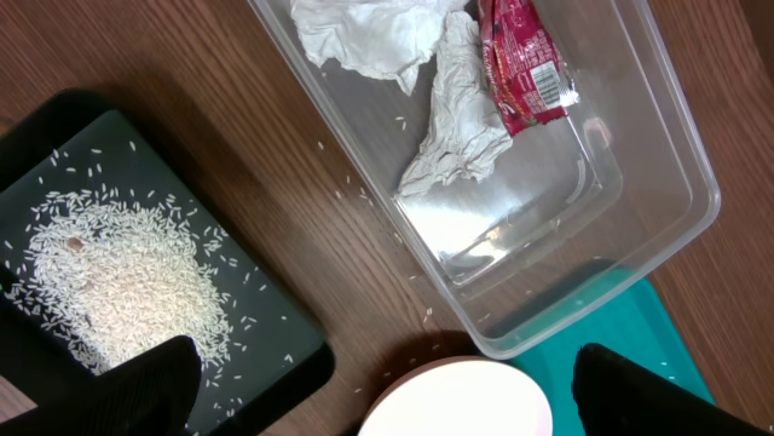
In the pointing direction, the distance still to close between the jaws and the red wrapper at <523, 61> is 23.4 cm.
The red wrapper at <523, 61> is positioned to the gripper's right.
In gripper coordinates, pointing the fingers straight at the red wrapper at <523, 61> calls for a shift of 9.8 cm to the right and 5.0 cm up.
